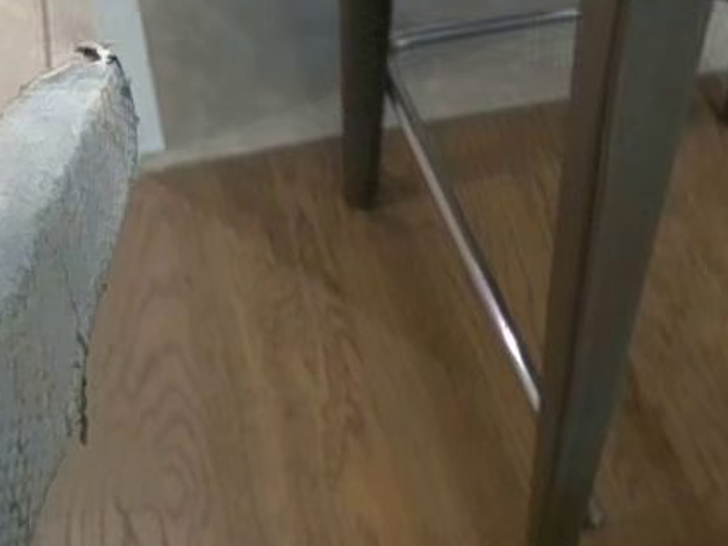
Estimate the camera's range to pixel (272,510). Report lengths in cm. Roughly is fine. About 84 cm from the camera.
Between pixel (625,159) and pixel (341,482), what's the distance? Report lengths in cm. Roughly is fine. Best guess: 48 cm.
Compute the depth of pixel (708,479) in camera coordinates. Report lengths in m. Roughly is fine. Approximately 0.85 m.
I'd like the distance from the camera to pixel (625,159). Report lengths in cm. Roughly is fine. 43 cm from the camera.
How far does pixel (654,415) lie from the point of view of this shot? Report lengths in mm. 883 mm or so.
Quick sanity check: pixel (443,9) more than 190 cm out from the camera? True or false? false
